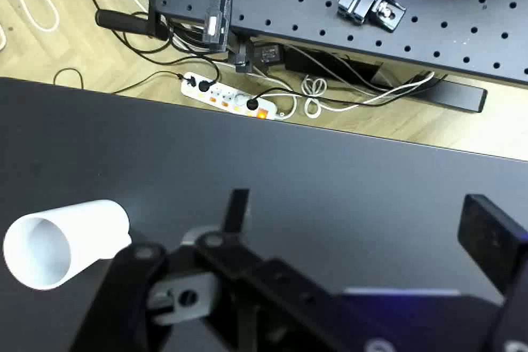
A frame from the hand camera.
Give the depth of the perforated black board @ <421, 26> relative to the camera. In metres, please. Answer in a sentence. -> The estimated depth of the perforated black board @ <421, 26> from the camera is 0.461 metres.
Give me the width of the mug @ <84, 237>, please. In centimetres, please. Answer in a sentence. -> From the image, the width of the mug @ <84, 237> is estimated at 8.1 centimetres.
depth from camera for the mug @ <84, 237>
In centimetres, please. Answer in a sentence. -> The mug @ <84, 237> is at a depth of 45.9 centimetres.
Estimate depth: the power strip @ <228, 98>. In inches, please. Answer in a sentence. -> Seen from the camera, the power strip @ <228, 98> lies at a depth of 52.5 inches.
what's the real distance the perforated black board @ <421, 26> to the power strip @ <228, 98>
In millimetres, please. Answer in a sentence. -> The 3D distance between the perforated black board @ <421, 26> and the power strip @ <228, 98> comes to 942 millimetres.
